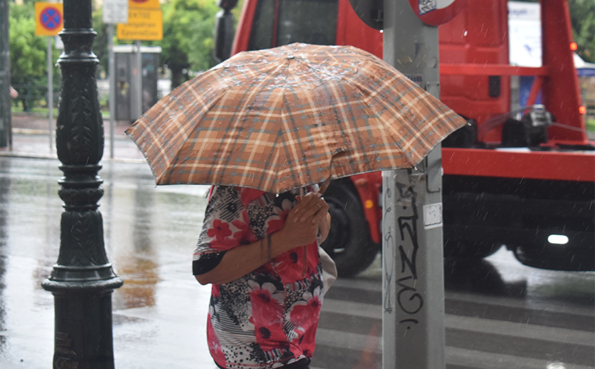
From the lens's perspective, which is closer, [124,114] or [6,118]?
[6,118]

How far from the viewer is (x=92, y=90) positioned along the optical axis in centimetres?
438

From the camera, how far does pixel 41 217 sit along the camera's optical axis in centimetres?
1085

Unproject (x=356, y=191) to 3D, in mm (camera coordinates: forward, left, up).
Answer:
(7277, -524, -64)

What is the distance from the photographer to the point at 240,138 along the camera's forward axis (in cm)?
241

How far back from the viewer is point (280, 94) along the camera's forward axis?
2.44m

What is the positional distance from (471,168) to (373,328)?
1.60 metres

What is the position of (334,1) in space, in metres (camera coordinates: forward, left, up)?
(7.46, -0.34, 1.67)

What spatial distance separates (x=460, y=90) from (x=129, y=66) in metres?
25.9

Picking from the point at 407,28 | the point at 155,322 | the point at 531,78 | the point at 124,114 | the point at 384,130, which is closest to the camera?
the point at 384,130

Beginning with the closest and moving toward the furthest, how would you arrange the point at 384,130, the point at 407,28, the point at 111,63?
the point at 384,130, the point at 407,28, the point at 111,63

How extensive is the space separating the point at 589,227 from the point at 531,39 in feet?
8.16

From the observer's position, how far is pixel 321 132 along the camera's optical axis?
2.40 metres

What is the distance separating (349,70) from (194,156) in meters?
0.58

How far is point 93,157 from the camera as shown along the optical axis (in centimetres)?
434

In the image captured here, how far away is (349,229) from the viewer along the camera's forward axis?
731 cm

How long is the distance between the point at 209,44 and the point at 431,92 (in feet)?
139

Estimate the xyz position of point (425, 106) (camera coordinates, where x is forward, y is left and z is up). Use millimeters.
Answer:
(2656, -417, 254)

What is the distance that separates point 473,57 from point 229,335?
5.49m

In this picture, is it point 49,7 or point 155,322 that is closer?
point 155,322

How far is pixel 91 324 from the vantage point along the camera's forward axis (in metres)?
4.33

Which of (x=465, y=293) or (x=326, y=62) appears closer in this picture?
(x=326, y=62)

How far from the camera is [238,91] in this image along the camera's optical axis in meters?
2.52
